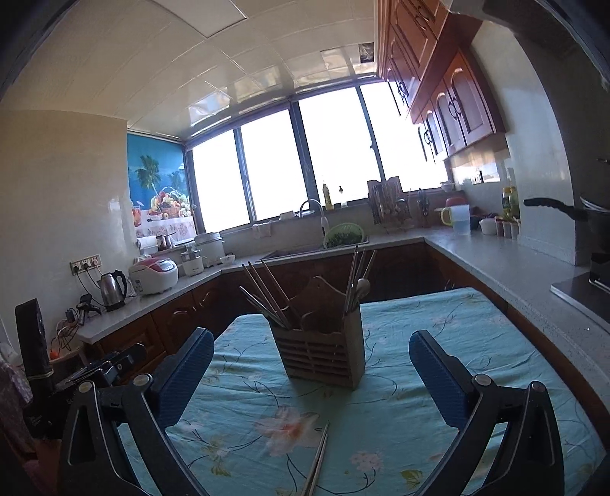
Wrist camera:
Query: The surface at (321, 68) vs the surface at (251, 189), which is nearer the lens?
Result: the surface at (321, 68)
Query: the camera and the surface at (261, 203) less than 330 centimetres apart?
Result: yes
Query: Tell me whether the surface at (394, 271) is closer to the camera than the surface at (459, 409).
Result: no
